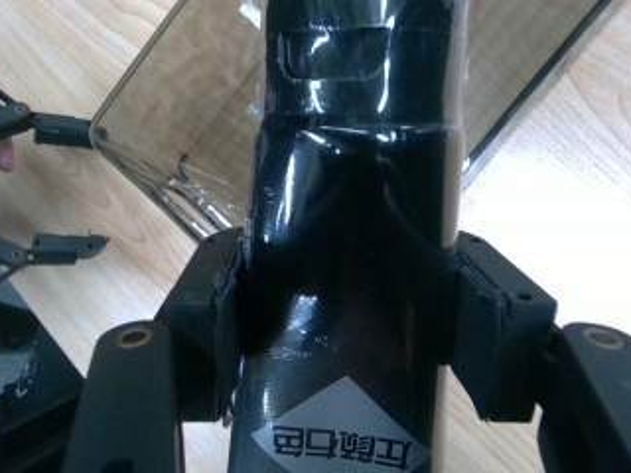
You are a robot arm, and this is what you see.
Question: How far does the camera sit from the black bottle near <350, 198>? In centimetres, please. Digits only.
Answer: 7.4

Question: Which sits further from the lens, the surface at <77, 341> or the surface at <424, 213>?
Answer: surface at <77, 341>

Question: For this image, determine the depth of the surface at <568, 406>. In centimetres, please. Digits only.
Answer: 6.6

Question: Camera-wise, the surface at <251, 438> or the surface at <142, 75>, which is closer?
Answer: surface at <251, 438>

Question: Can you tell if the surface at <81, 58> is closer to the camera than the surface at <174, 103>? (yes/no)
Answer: No

